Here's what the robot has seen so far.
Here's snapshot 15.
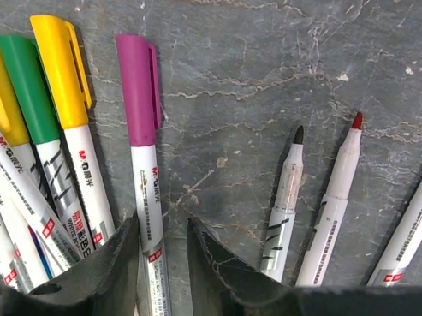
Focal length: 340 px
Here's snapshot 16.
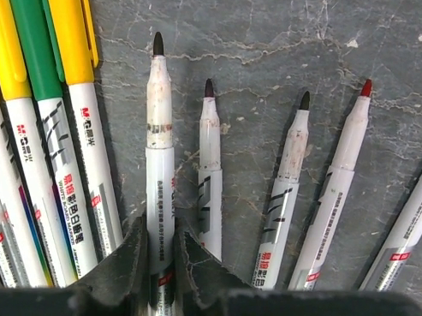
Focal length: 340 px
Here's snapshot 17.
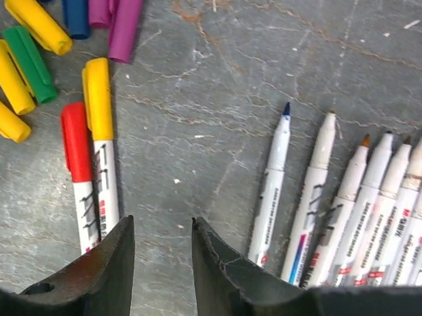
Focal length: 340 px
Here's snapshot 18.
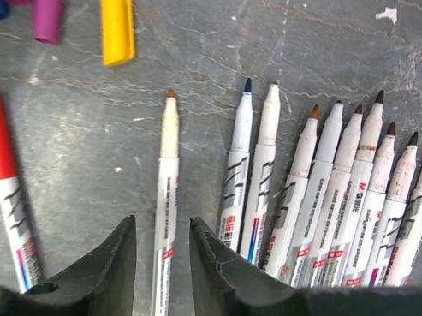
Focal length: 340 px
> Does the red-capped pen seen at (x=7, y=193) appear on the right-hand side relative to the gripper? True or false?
False
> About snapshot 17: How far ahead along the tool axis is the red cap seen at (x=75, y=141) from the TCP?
~4.9 cm
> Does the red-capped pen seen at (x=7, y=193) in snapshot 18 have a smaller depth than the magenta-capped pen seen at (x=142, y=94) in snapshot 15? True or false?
False
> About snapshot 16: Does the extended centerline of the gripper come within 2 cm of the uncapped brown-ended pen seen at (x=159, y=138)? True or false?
False
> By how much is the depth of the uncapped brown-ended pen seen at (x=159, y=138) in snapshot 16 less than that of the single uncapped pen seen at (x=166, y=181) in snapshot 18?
5.1 cm
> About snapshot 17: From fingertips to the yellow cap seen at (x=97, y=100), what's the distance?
~7.5 cm
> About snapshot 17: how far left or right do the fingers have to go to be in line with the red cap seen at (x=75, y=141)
Left by 4.6 cm
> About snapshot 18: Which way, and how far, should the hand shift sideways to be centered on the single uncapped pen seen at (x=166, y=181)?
Right by 0.2 cm
